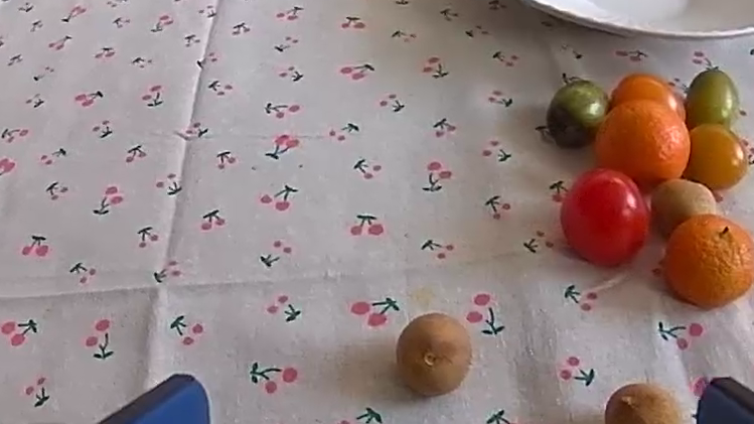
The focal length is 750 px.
Before I do anything, I need to know how wide the brown kiwi at (432, 349) is.
Answer: 2.5 cm
Of the brown kiwi at (432, 349) and the cherry-print cloth at (219, 163), which is a longer way from the camera?
Answer: the cherry-print cloth
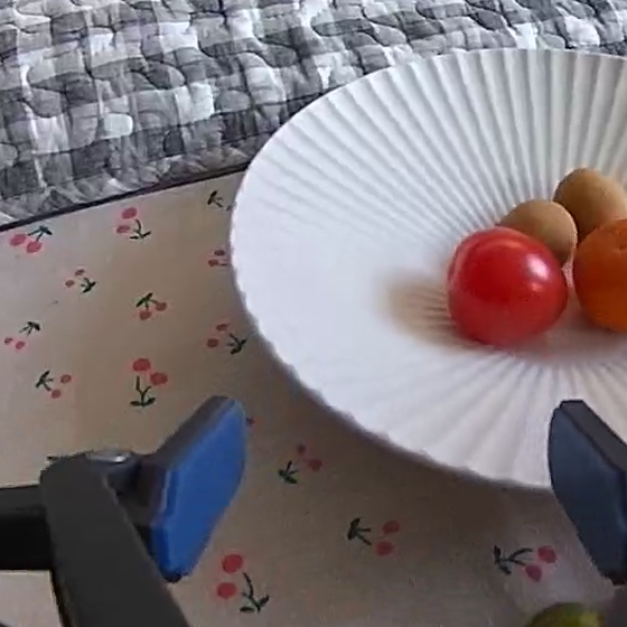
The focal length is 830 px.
Before I do anything, I need to know how wide the red tomato at (504, 282) is.
Answer: 3.7 cm
Of the red tomato at (504, 282) and the white ribbed plate at (361, 197), which is a longer way from the camera?
Answer: the white ribbed plate
